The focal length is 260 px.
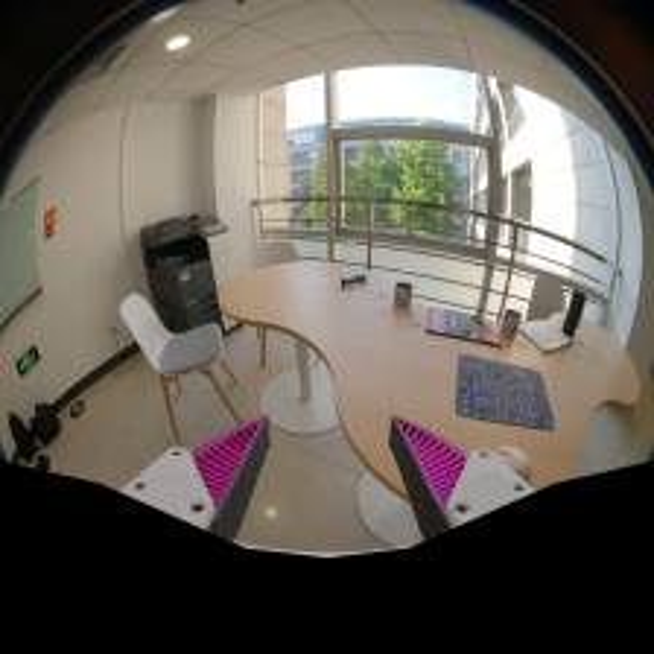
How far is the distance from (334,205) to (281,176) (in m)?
0.83

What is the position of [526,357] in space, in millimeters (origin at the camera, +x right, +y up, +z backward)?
(662, -105, -647)

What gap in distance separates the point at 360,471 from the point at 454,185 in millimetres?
2236

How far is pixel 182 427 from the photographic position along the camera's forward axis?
131.8cm

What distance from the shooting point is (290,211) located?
2.63m

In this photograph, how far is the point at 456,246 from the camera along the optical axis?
1969 mm

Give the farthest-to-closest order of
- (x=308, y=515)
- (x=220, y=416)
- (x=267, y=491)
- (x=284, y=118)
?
(x=284, y=118) → (x=220, y=416) → (x=267, y=491) → (x=308, y=515)

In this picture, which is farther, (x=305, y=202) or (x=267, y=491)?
(x=305, y=202)

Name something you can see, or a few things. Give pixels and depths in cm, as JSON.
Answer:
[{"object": "railing", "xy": [395, 205], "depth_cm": 206.5}, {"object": "grey-blue mouse mat", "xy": [503, 392], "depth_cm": 52.6}, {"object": "light wooden table", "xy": [351, 345], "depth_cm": 74.9}, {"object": "cabinet", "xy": [185, 275], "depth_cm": 168.6}, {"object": "white chair", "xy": [176, 343], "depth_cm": 130.1}]

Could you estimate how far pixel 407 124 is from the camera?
5.508ft

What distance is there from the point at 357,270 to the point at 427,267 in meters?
1.06

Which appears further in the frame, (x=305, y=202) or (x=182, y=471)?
(x=305, y=202)

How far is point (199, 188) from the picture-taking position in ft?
7.29

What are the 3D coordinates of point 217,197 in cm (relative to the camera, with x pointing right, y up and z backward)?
(-110.2, 129.3, -215.4)

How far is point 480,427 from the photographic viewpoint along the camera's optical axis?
0.45m

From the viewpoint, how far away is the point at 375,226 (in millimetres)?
2258

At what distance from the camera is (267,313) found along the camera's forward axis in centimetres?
94.8

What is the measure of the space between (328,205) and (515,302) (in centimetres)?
201.5
